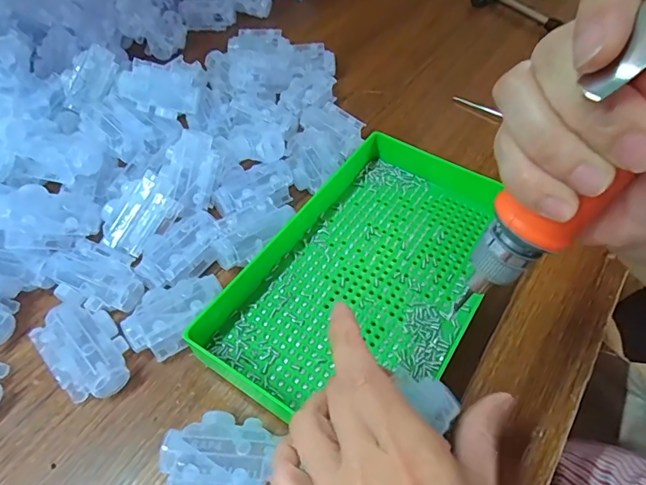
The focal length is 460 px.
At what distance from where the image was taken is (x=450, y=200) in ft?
1.296

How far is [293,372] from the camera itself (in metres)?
0.302

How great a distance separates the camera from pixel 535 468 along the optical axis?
279 mm

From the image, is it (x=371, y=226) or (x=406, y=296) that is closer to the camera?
(x=406, y=296)

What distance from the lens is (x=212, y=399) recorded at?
0.303 metres

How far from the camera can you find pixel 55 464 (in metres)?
0.275

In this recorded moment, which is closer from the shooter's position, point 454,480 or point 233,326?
point 454,480

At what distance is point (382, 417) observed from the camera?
194 mm

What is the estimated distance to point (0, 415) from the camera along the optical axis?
29.2 centimetres

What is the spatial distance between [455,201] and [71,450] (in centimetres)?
33.2

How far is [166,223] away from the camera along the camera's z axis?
1.207 feet

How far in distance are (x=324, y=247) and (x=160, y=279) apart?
0.126 meters

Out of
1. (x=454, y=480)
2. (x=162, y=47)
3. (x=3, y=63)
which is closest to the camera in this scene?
(x=454, y=480)

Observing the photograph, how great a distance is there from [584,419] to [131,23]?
66.6 cm

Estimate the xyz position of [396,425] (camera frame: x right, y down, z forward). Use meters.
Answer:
(0.031, 0.077, 0.192)

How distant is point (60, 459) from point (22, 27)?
432mm

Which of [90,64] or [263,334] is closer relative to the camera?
[263,334]

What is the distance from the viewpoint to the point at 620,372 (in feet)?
1.558

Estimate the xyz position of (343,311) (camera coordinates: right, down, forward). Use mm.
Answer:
(10, 35, 230)

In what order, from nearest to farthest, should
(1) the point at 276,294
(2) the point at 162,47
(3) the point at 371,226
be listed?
(1) the point at 276,294, (3) the point at 371,226, (2) the point at 162,47

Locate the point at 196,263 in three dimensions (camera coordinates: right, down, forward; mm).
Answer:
(-99, 17, 360)

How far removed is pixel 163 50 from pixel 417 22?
32.0 centimetres

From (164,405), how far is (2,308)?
133mm
